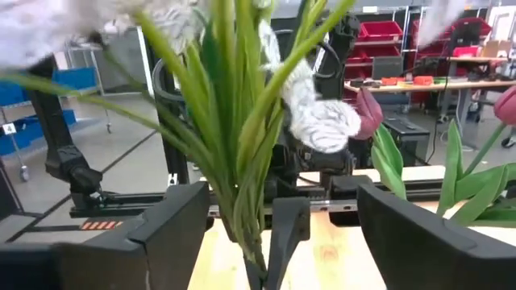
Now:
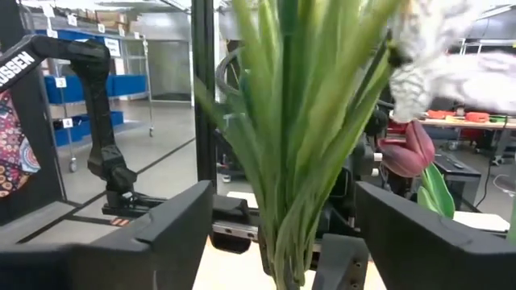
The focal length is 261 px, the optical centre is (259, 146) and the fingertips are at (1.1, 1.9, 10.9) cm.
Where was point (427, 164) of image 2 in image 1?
[377, 126]
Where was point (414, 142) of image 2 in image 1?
[365, 107]
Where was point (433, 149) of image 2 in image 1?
[381, 113]
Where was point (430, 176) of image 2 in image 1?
[381, 136]
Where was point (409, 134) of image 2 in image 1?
[360, 101]
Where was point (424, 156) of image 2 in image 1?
[374, 119]
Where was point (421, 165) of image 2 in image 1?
[372, 127]
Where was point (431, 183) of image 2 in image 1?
[382, 143]
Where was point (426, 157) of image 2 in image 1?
[375, 120]
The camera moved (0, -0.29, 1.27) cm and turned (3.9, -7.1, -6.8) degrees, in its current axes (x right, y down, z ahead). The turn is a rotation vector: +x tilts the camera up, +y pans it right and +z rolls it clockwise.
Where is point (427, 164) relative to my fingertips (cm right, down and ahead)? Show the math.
In image 1: (377, 126)
Lens distortion: small
Without the rotation = (377, 126) rotated by (-3.9, 7.1, 6.8) degrees = (419, 160)
Disparity in x = 419 - 427 = -8 px, too small to triangulate
Depth by eye: about 23.6 cm
Right of the camera: about 15.4 cm
Down from the camera: about 1.7 cm
Offset = (right, down, depth) - fingertips = (15.4, 1.7, 23.6) - (1.1, 1.9, 10.9) = (14.3, -0.2, 12.7) cm
If I closed now, would that point be between the fingertips? no
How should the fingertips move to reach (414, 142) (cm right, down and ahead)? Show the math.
In image 1: (365, 107)
Lens distortion: small
Without the rotation = (365, 107) rotated by (-3.9, 7.1, 6.8) degrees = (407, 139)
Disparity in x = 407 - 414 = -7 px, too small to triangulate
Depth by eye: about 23.4 cm
Right of the camera: about 14.1 cm
Down from the camera: about -0.4 cm
Offset = (right, down, depth) - fingertips = (14.1, -0.4, 23.4) - (1.1, 1.9, 10.9) = (13.0, -2.3, 12.5) cm
If I closed now, would that point be between the fingertips? no
